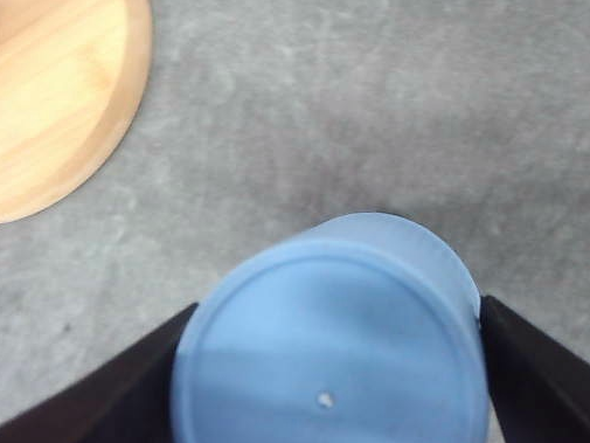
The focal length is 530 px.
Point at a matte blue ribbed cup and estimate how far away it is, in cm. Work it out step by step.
Position in the image: (331, 360)
Edges: (179, 343), (480, 343)
Apparent span = 480 - 179 = 301 px
Physical span ~ 5.6 cm
Distance from the camera = focal length * physical span / apparent span = 530 * 5.6 / 301 = 9.9 cm
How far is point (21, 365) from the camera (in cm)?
21.8
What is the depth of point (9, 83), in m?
0.22
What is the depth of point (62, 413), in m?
0.08
